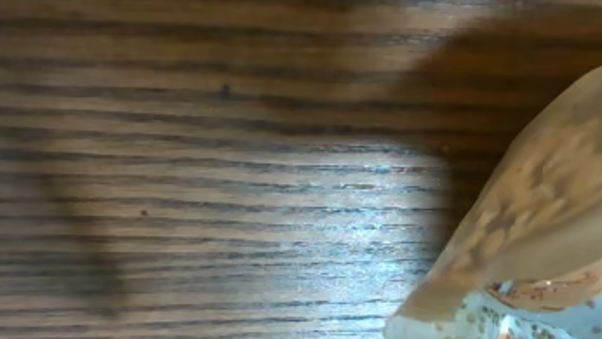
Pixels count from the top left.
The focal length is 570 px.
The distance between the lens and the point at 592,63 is 8.2 centimetres.
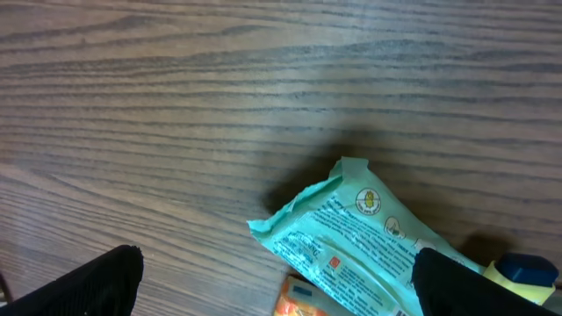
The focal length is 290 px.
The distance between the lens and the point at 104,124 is 19.9 centimetres.
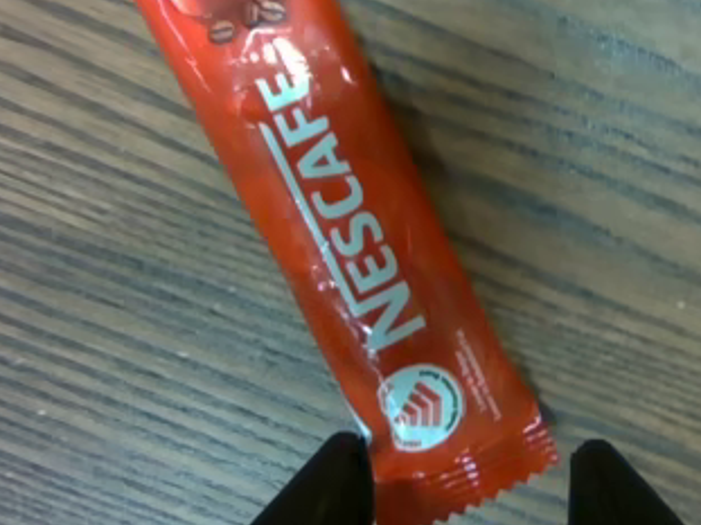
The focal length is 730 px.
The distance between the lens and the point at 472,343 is 12.1 centimetres.
